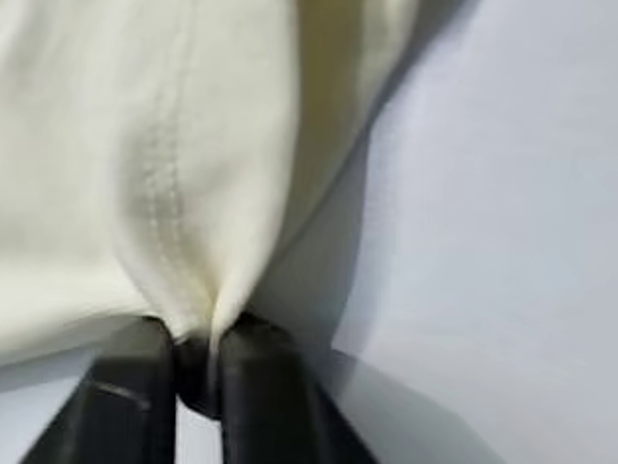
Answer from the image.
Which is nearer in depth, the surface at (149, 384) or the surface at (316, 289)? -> The surface at (149, 384)
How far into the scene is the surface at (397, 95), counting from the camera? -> Approximately 0.087 m
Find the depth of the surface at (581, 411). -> Approximately 0.079 m
